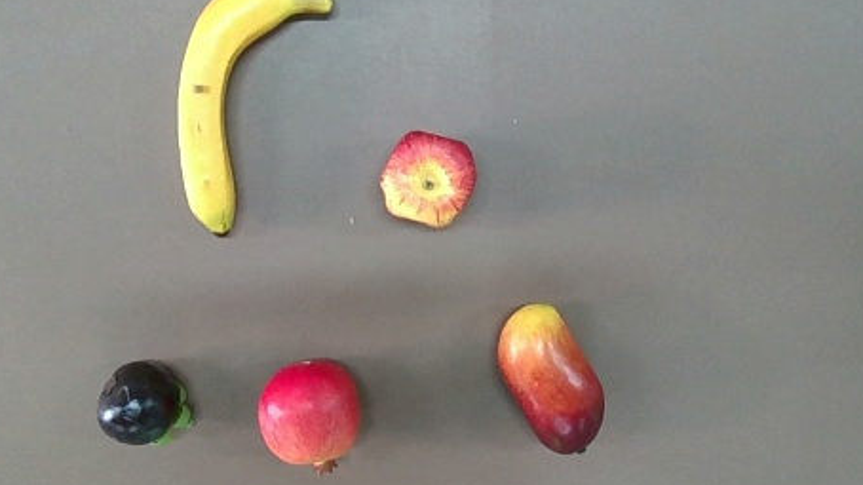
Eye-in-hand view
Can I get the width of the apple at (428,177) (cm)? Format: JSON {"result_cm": 6.3}
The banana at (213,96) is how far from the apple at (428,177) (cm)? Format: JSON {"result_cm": 16.1}
